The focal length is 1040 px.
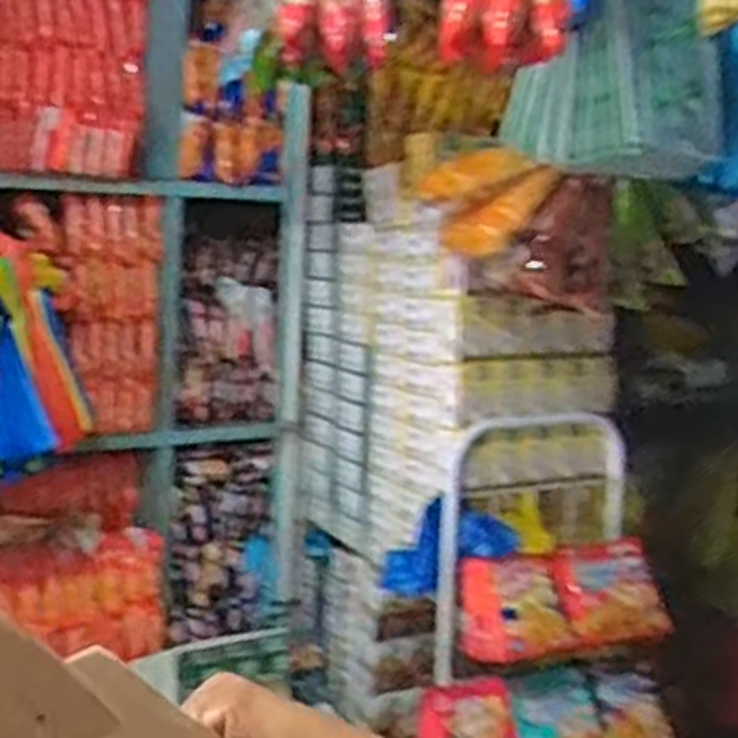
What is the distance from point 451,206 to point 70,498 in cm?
78.2

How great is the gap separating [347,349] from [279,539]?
1.193 feet

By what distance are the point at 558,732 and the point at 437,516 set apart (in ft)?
1.091

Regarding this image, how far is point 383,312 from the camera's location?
1519 mm

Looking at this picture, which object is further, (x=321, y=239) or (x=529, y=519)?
(x=321, y=239)

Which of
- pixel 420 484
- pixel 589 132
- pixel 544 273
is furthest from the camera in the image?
pixel 420 484

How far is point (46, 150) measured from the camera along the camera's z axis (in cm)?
145.9

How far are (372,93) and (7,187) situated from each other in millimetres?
632

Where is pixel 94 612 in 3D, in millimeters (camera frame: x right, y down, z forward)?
(-411, 364, 1559)

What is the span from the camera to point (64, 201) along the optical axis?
1.489m

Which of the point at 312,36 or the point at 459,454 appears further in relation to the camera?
the point at 459,454

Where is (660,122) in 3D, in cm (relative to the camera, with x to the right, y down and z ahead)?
(28.7, -24.2, 102.1)

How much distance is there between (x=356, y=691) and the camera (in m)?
1.619

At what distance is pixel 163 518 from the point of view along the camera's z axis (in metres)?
1.691

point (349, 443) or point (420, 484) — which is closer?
point (420, 484)

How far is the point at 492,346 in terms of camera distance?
4.539 ft

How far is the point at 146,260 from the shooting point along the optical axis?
155.3 cm

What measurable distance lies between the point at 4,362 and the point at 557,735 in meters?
0.868

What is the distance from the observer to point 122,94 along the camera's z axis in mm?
1583

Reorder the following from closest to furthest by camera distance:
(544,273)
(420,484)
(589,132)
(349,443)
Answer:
1. (589,132)
2. (544,273)
3. (420,484)
4. (349,443)

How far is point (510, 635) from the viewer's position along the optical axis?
1.363 m

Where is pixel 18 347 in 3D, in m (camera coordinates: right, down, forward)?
(-0.459, -0.027, 1.338)

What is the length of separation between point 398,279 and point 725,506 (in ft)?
3.726
